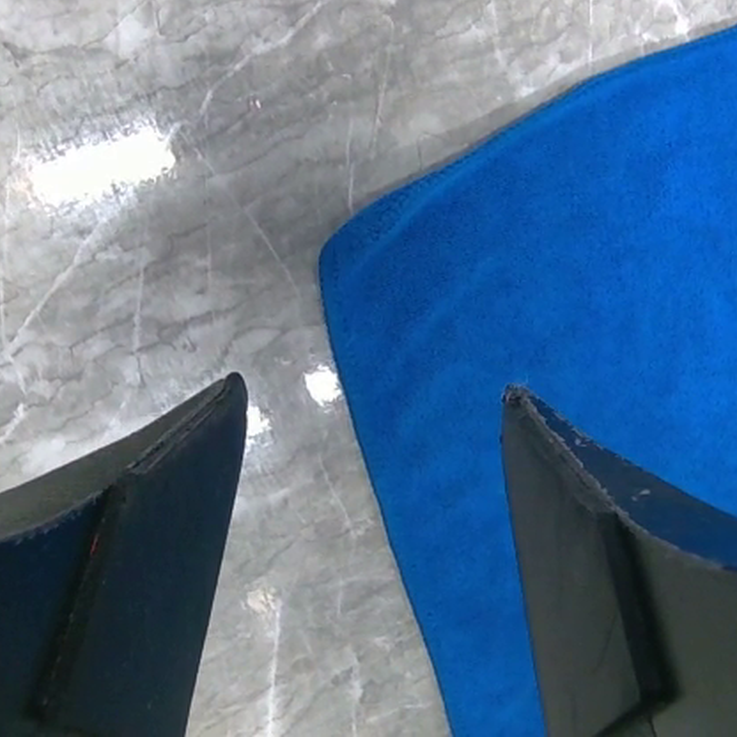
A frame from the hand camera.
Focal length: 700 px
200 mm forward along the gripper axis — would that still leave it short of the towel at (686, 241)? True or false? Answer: False.
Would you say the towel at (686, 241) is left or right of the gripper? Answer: Right.
